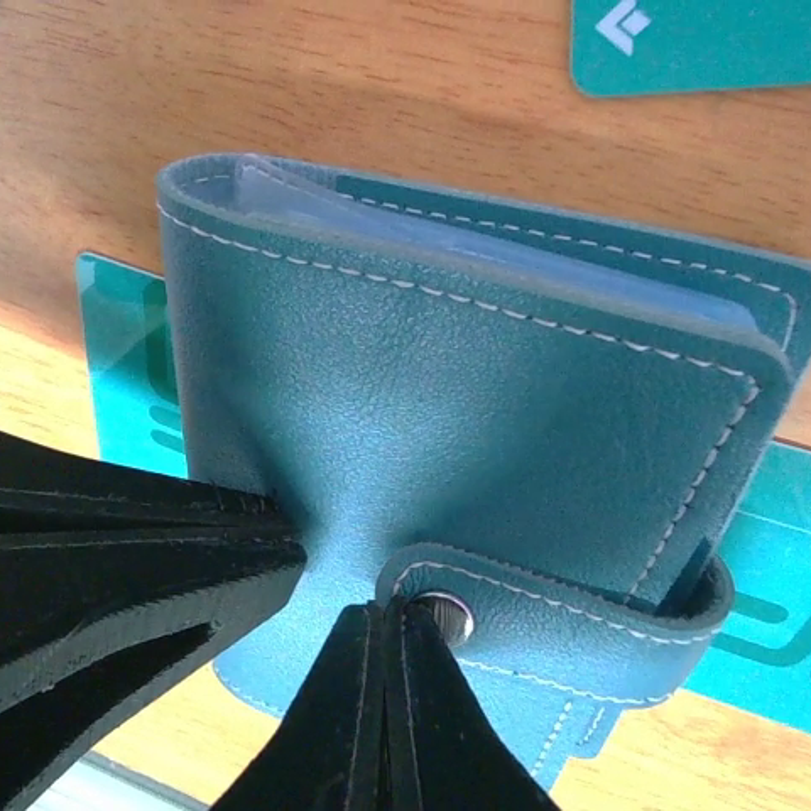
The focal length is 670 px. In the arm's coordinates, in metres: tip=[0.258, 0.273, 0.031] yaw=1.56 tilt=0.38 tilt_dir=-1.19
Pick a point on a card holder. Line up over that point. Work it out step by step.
Card holder: at (509, 406)
Going straight down, the gripper lands at: (398, 601)
Offset right in the picture ~ 0.013 m
Offset up in the picture ~ 0.039 m
Picture right, in the arm's axes = (cos(yaw), sin(yaw)) = (cos(1.56), sin(1.56)) = (0.011, 1.000)
Picture up, in the arm's axes = (-sin(yaw), cos(yaw)) = (-1.000, 0.011)
Move = offset right * picture right + offset up * picture up = 0.013 * (0.011, 1.000) + 0.039 * (-1.000, 0.011) = (-0.039, 0.013) m
Goal = tip + move = (0.258, 0.273) + (-0.039, 0.013) = (0.219, 0.286) m
Distance to move = sqrt((-0.039)**2 + 0.013**2) = 0.041 m
Lined up before moving (within 0.02 m)? 0.041 >= 0.02, so no
